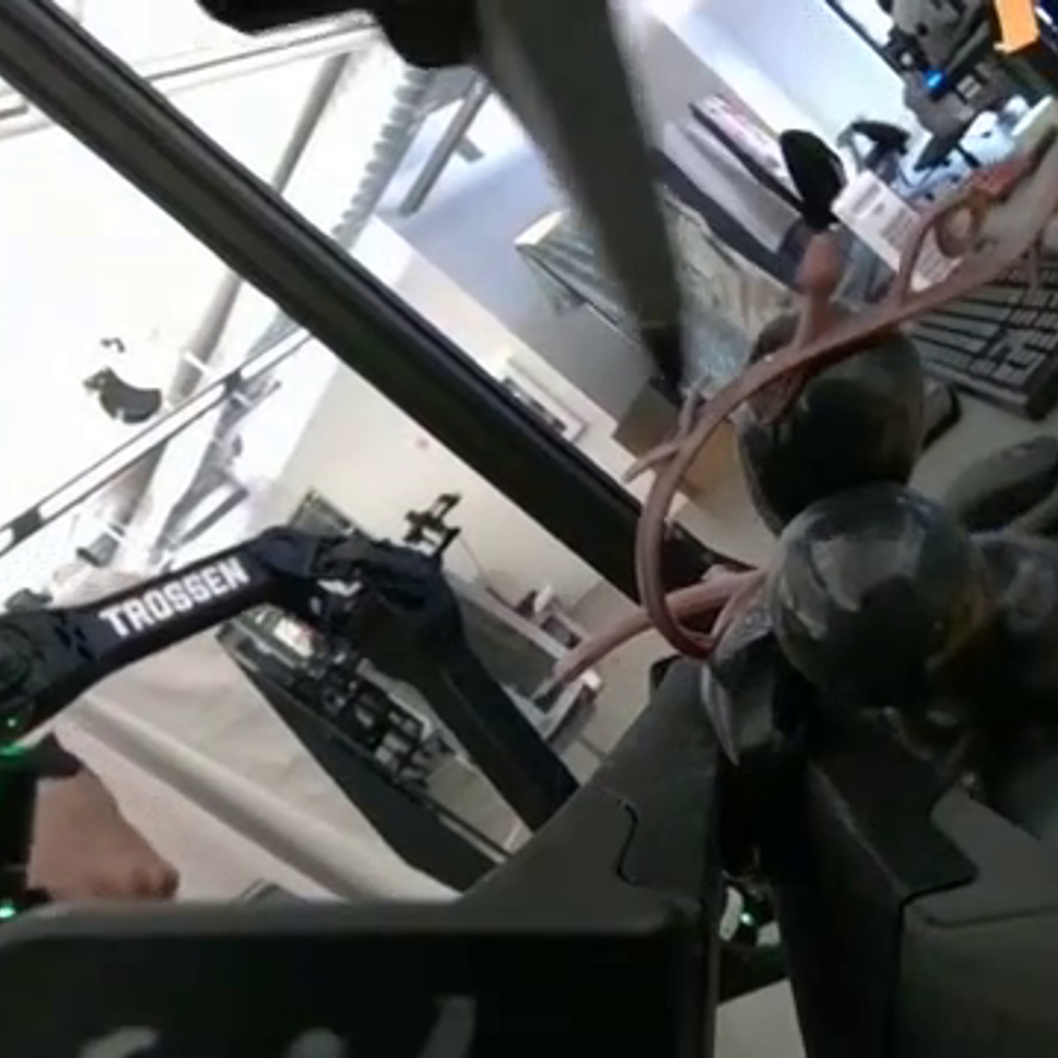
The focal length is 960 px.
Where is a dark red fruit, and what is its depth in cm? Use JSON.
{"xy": [830, 442], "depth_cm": 10.7}
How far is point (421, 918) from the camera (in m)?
0.04
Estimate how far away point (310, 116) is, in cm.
466.6
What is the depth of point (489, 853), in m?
2.37
